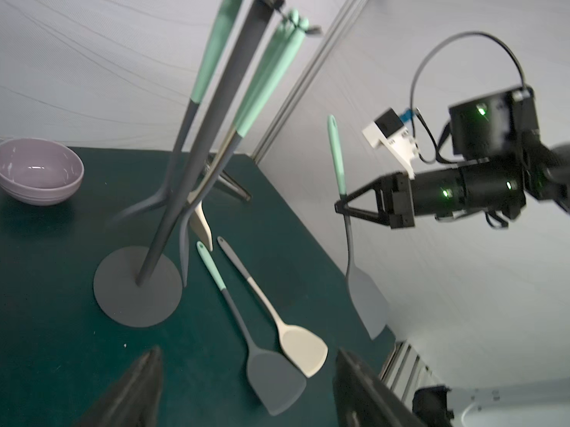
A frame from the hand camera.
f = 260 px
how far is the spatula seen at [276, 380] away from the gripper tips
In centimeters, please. 37.8cm
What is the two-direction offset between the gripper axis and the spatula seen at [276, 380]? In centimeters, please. right 4.7cm and down 31.6cm
